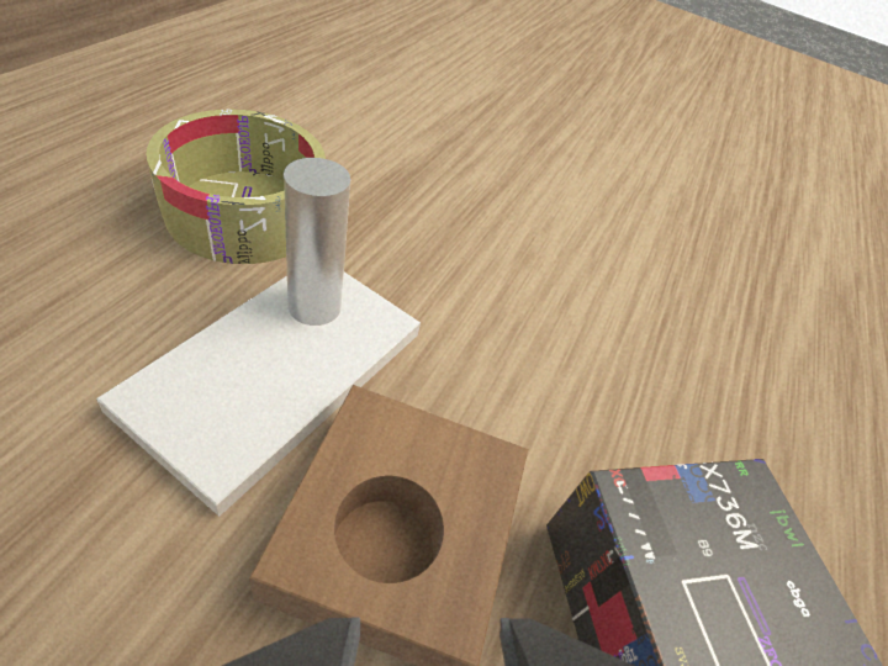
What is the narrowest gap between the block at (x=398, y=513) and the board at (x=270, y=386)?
Approximately 0.5 cm.
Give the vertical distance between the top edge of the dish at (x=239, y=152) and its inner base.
Approximately 3.1 cm.
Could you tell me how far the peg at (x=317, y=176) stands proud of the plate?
Approximately 6.4 cm.
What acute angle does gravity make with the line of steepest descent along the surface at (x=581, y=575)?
Approximately 0°.
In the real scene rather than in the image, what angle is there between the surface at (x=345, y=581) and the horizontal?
Approximately 0°.
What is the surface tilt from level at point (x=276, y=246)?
Approximately 87°.
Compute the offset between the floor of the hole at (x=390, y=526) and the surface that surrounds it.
Approximately 1.9 cm.
